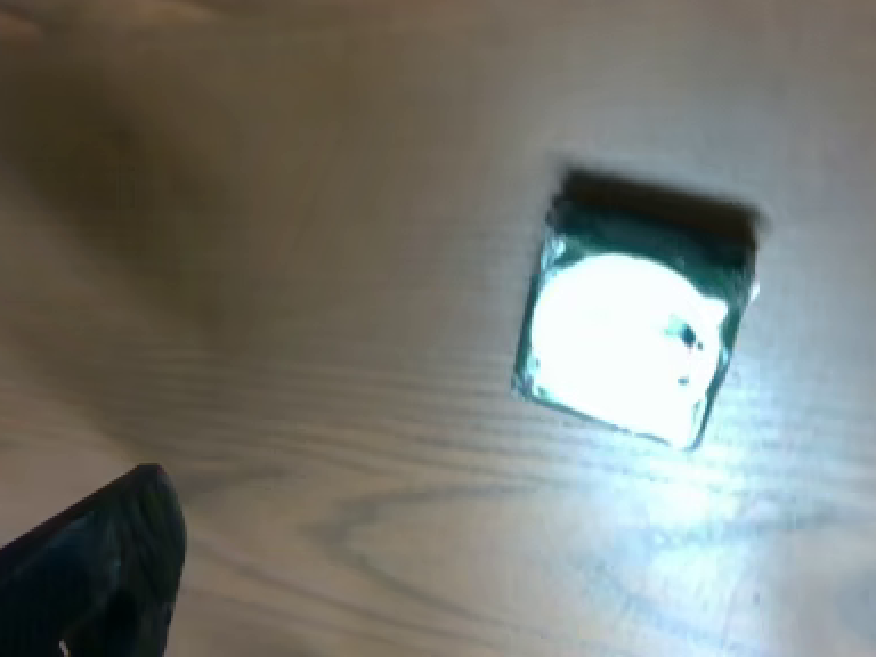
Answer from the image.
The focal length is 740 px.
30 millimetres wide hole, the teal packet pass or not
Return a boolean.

false

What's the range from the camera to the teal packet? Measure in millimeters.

approximately 215 millimetres

